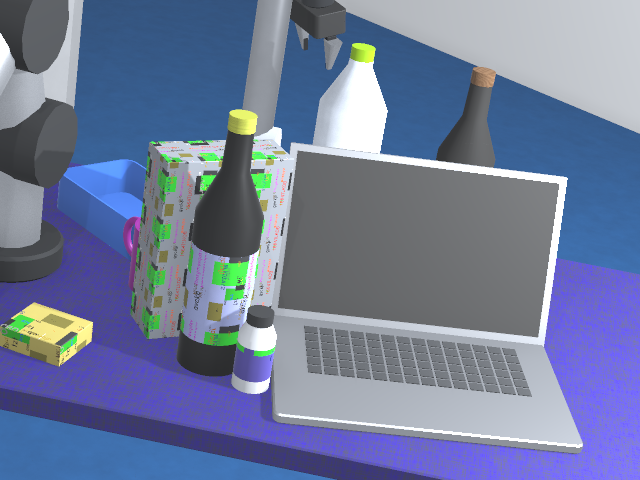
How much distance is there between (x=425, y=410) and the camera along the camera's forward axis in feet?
5.083

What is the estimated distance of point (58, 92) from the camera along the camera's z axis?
400.1cm

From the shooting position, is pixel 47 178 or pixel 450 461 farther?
pixel 47 178

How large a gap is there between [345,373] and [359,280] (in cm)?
15.4

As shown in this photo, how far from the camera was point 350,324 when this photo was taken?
171.0 cm

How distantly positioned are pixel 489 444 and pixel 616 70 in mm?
3893

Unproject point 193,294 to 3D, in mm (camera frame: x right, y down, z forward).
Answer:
(-140, 60, 1538)

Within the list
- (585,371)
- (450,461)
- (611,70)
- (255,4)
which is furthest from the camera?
(255,4)

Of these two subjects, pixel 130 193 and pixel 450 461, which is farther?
pixel 130 193

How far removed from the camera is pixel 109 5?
5.649 m

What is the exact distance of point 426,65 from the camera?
556.9 centimetres

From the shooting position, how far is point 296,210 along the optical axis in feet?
5.555

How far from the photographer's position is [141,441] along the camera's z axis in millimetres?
2815

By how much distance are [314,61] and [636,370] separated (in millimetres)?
3762

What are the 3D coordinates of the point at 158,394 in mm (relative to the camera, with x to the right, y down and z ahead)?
(-176, 168, 1516)

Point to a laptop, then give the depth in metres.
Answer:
(418,300), 1.718 metres

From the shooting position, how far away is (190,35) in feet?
17.855

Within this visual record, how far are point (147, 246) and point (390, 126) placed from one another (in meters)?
3.274
